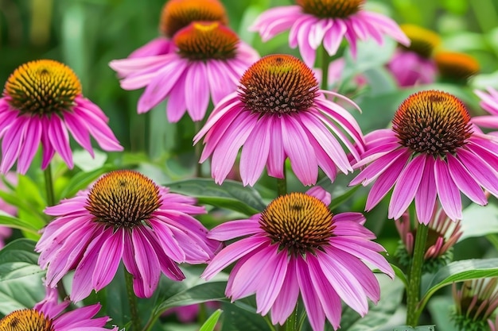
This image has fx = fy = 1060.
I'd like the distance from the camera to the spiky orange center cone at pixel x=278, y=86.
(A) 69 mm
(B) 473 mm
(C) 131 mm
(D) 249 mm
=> B
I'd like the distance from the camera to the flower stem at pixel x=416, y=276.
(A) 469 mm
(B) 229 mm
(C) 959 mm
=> A
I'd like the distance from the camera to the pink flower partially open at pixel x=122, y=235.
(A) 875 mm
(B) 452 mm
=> B
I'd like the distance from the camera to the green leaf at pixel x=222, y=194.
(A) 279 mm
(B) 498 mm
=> B
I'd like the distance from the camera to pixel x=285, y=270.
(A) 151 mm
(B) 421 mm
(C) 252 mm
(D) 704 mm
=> B
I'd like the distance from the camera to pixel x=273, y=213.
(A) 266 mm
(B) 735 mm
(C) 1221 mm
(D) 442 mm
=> D
